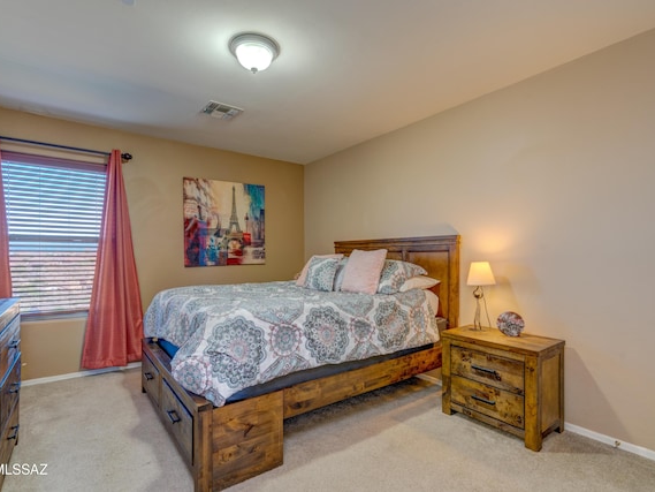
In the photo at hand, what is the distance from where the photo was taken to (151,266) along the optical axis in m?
3.74

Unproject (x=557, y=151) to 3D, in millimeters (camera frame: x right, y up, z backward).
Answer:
(1657, 682, -2493)

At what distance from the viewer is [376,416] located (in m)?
2.52

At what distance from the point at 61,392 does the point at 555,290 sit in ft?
13.5

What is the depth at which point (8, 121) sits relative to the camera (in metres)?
2.97

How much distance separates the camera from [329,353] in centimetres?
219

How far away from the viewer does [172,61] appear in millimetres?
2289

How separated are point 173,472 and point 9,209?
288 centimetres

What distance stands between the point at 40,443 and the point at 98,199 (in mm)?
2283

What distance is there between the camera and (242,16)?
1.88 meters

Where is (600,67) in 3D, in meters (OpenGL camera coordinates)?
(1.81, 1.19, -2.31)

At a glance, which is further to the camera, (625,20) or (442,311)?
(442,311)

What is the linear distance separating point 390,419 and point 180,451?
1.43 meters

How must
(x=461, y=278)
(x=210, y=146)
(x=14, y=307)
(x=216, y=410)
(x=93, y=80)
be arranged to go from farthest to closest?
(x=210, y=146) > (x=461, y=278) > (x=93, y=80) > (x=14, y=307) > (x=216, y=410)

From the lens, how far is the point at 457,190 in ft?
10.3

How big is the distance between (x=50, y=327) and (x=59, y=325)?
7 cm

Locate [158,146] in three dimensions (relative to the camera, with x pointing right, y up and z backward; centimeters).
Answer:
(-195, 114, -379)

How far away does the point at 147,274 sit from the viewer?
3.72 m

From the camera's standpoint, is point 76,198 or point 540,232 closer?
point 540,232

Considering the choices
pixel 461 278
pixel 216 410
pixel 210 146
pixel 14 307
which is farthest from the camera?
pixel 210 146

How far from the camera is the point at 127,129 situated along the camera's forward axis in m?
3.52

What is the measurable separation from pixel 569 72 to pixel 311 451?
3.10 m

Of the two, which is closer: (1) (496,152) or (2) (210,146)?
(1) (496,152)
